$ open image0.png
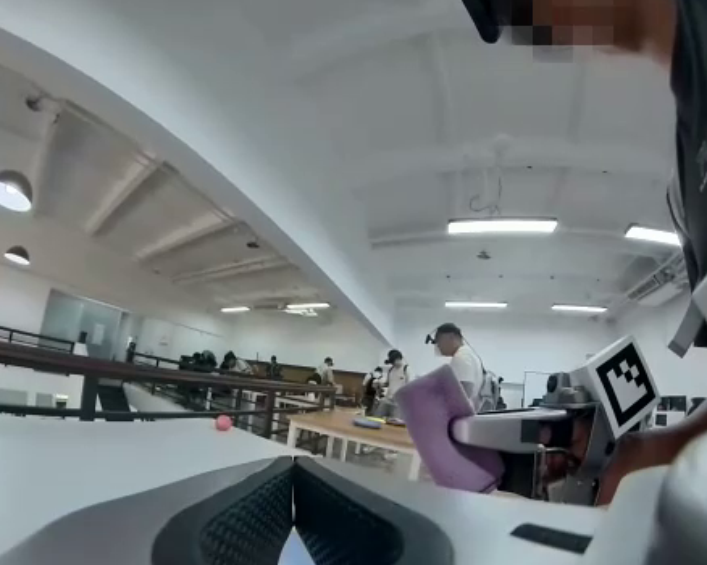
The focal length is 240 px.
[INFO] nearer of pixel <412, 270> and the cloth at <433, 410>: cloth at <433, 410>
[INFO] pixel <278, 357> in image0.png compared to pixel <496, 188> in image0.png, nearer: pixel <496, 188> in image0.png
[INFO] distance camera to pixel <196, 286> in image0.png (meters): 6.35
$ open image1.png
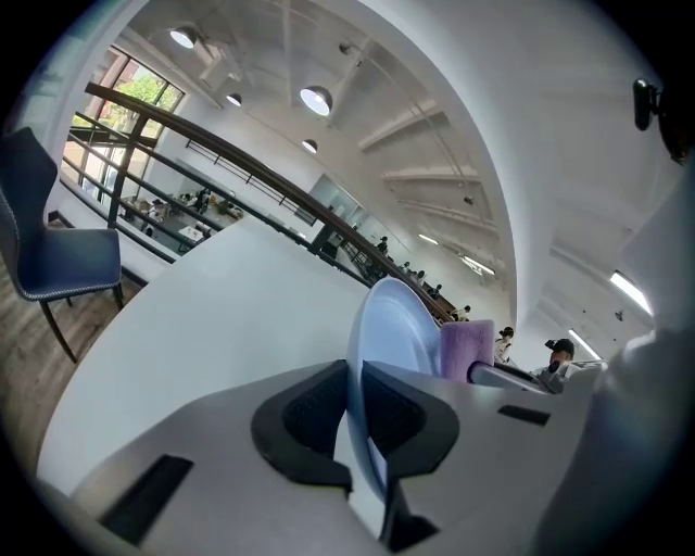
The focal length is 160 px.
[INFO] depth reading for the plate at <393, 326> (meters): 0.19
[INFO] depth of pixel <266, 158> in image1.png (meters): 4.54
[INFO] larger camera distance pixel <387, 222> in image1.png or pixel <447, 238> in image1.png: pixel <387, 222> in image1.png
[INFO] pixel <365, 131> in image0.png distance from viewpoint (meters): 2.96
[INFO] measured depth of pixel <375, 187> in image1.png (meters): 6.18
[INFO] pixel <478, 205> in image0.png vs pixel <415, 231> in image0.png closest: pixel <478, 205> in image0.png
